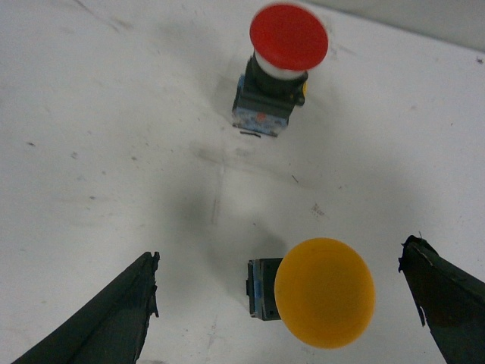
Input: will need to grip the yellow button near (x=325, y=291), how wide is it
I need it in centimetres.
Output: 3.7 centimetres
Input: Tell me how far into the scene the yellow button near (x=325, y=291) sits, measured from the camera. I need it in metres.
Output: 0.107 metres
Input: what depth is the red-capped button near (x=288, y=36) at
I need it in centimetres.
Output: 14.3 centimetres
